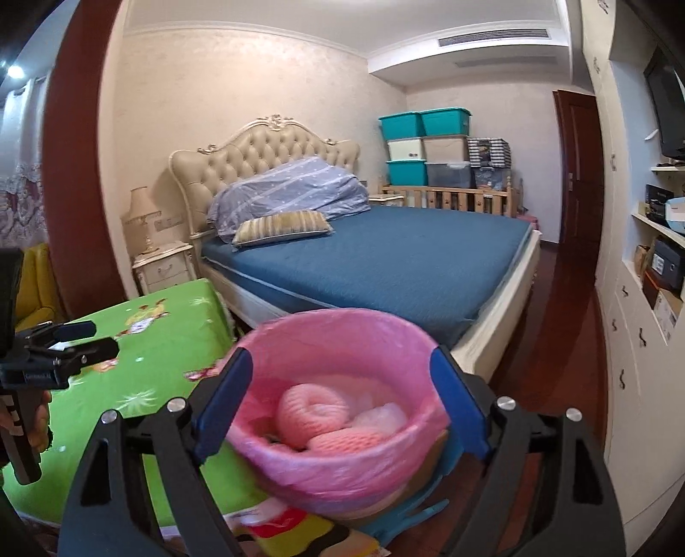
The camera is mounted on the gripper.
Question: how far is the spot at x=256, y=287 from the spot at x=318, y=114 in real life
Answer: roughly 2.28 metres

Question: Compute the depth of the pink bag at x=343, y=386 in camera coordinates.
Answer: roughly 0.36 metres

Question: Which sits in front relative to the camera, the blue sheet at x=407, y=257 or the spot at x=466, y=364?
Answer: the spot at x=466, y=364

